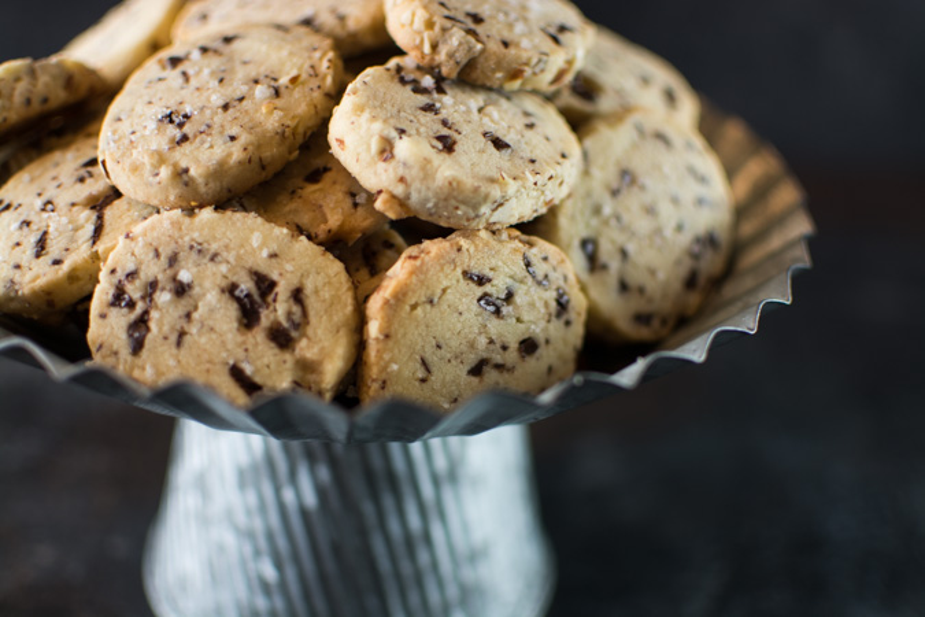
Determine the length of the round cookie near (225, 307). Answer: 54 millimetres
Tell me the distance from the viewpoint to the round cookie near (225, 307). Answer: 285 millimetres
